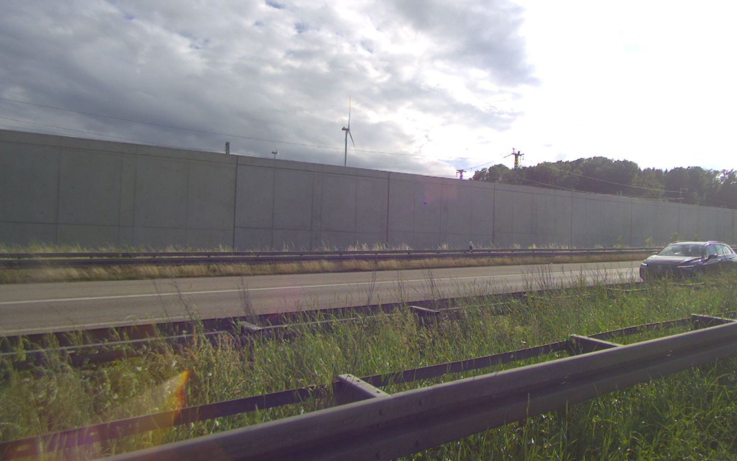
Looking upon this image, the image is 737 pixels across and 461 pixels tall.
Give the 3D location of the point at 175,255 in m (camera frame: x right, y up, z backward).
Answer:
(-7.51, -0.95, -16.83)

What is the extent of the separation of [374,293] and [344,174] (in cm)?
1691

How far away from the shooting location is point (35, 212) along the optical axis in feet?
64.2

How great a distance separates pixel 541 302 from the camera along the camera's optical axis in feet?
16.8

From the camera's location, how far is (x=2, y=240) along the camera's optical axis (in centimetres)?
1898

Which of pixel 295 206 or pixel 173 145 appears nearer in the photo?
pixel 173 145

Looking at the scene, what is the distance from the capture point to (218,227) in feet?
76.7

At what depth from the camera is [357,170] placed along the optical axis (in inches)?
1087

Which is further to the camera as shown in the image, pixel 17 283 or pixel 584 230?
pixel 584 230

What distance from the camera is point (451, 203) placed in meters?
31.5

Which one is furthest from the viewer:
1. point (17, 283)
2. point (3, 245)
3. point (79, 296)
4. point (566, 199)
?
point (566, 199)

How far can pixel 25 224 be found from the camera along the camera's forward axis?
19409 millimetres

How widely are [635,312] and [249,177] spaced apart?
72.2 feet

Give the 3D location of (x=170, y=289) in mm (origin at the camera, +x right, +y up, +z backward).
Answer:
(-5322, -1530, -11646)

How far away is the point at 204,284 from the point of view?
12.8 m

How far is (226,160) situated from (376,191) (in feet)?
31.6

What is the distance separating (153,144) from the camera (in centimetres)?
2182

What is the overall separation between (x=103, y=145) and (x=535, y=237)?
31567mm

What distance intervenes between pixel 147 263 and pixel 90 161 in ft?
25.5

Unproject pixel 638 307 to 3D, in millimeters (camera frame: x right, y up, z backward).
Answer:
(3129, -859, -4807)

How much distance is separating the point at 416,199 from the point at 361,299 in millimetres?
20759

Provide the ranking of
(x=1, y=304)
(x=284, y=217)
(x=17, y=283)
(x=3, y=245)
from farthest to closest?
1. (x=284, y=217)
2. (x=3, y=245)
3. (x=17, y=283)
4. (x=1, y=304)

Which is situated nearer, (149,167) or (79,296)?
(79,296)
